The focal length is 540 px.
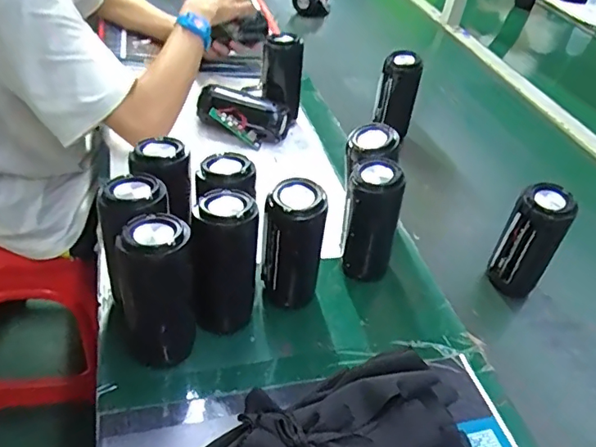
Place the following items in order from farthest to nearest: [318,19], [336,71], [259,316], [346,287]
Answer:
[318,19] > [336,71] > [346,287] > [259,316]

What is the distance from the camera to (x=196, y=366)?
52.5 cm

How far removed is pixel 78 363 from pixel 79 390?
187 millimetres

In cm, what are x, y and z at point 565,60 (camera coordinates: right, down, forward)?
(78.0, -47.6, 157.5)

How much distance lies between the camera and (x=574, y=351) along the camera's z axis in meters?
0.626

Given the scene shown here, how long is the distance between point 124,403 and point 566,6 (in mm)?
1583

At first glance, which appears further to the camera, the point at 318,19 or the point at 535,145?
the point at 318,19

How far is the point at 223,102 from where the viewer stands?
2.561ft

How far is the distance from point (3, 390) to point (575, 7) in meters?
1.720

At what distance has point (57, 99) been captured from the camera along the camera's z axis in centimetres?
65.7

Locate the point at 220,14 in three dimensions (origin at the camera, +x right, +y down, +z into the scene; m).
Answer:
(-0.112, -0.304, 0.784)

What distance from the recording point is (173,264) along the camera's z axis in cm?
46.3

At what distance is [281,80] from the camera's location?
80.4 centimetres

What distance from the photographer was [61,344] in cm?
128.1

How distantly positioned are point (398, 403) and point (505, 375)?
8.91 inches

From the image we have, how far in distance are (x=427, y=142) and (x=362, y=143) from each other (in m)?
0.294

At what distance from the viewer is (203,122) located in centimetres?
82.2

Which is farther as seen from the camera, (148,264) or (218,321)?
(218,321)

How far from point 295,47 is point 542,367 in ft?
1.744

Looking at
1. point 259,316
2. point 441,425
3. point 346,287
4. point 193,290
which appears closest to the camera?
point 441,425

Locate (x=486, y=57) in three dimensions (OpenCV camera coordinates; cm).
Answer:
(43.0, -37.8, 123.0)

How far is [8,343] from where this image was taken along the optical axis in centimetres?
124.5

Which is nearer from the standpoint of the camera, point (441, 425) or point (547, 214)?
point (441, 425)
